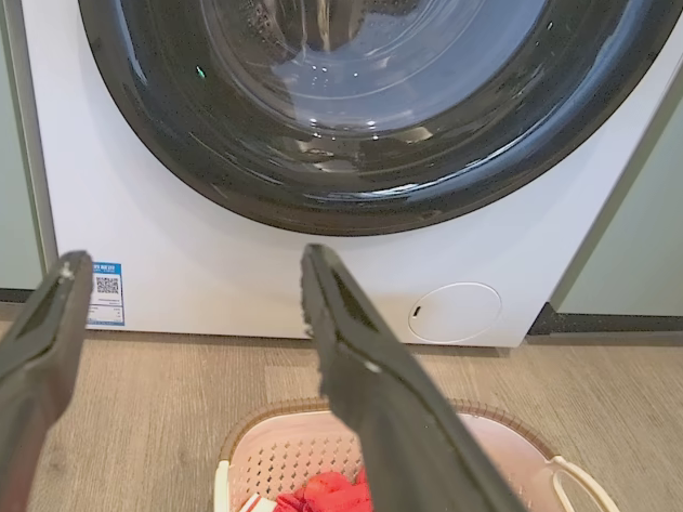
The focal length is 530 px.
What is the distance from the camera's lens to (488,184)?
0.546 meters

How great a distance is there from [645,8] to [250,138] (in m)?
0.338

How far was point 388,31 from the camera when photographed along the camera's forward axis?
0.485 m

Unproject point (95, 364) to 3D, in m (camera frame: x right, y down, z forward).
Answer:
(-0.311, 0.143, 0.646)

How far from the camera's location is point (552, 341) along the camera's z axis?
2.837 feet

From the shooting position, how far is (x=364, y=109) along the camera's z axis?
1.696 ft

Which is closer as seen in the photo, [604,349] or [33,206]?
[33,206]

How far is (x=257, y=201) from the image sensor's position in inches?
20.46

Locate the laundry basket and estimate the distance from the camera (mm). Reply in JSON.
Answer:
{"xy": [277, 456], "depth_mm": 521}

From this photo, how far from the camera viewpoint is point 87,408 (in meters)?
0.599

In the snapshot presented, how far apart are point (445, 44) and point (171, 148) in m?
0.268

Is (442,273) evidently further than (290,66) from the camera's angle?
Yes

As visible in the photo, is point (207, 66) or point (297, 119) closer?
point (207, 66)

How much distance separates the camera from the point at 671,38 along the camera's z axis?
1.717 feet

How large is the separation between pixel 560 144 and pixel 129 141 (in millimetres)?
400

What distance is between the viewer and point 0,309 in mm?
670

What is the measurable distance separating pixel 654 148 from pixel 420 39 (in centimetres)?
29.1

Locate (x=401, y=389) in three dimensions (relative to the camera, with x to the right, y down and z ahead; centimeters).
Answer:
(0.7, 1.8, 7.8)
